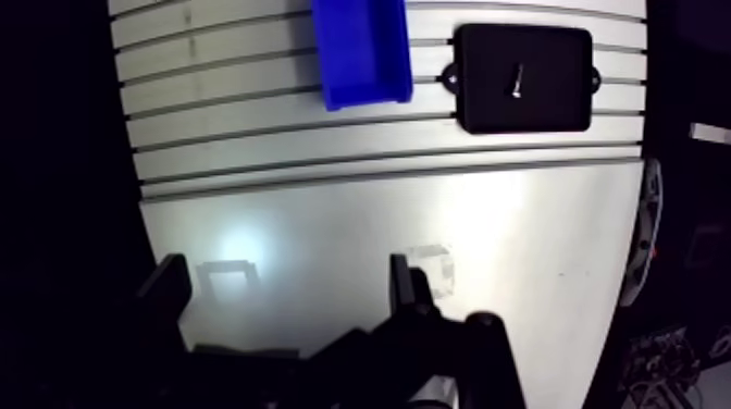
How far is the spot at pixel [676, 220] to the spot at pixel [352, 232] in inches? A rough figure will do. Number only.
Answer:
79
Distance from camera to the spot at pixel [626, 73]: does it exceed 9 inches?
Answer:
yes
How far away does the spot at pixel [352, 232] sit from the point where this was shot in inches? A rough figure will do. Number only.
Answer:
23
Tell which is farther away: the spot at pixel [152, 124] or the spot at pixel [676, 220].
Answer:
spot at pixel [676, 220]
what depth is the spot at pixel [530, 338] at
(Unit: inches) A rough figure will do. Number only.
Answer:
27
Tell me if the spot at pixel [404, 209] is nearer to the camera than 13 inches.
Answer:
no
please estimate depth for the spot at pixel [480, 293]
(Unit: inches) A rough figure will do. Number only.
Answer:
25
